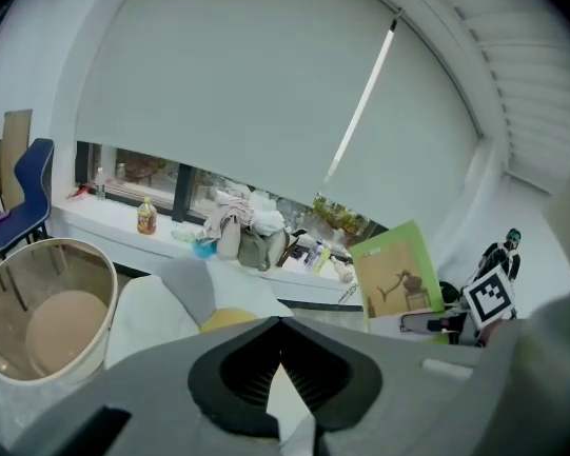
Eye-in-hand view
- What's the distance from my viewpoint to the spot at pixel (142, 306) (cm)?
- Around 38 cm.
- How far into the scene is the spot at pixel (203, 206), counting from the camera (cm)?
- About 110 cm.
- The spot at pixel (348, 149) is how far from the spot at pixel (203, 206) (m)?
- Estimated: 1.08 m.
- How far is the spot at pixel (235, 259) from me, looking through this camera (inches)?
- The camera is 34 in from the spot at pixel (235, 259).
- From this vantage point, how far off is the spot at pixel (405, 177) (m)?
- About 1.11 m.
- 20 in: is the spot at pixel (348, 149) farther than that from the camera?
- Yep
